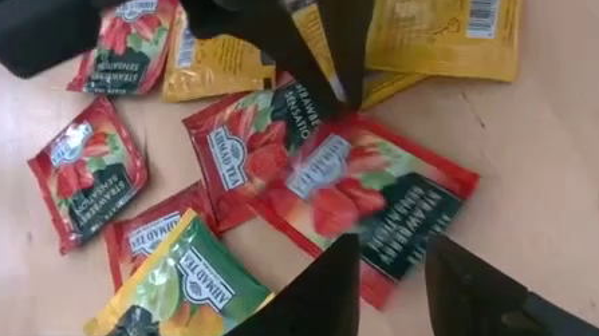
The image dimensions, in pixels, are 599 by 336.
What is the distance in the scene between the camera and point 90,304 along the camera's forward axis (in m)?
0.232

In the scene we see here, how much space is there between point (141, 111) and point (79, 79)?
0.190 feet

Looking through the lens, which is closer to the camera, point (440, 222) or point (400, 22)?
point (440, 222)

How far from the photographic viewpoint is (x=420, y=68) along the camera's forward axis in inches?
7.48

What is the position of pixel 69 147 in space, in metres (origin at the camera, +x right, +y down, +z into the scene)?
(-0.133, -0.011, 0.272)

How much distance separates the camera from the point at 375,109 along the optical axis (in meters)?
0.200

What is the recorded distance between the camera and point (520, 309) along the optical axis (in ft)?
0.217

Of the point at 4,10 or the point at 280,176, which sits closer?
the point at 4,10

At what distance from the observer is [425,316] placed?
161mm

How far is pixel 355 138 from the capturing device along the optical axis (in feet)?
0.640

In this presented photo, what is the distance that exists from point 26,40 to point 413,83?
0.141 m

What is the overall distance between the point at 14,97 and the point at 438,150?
28.8cm

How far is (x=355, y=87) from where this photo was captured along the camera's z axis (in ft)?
0.614

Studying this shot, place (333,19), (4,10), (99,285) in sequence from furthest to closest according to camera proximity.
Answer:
(99,285), (333,19), (4,10)

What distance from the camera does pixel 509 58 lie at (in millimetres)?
176

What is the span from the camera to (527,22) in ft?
0.597

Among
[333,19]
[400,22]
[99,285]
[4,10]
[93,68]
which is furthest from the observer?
[93,68]

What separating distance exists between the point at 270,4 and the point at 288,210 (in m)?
0.091

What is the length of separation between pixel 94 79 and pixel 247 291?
0.573 feet

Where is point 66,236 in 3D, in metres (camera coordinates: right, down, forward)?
(-0.127, 0.038, 0.252)

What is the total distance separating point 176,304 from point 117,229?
0.206ft

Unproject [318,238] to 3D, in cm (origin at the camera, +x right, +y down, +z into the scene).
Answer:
(0.9, 3.1, 18.8)

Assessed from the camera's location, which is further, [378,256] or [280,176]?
[280,176]
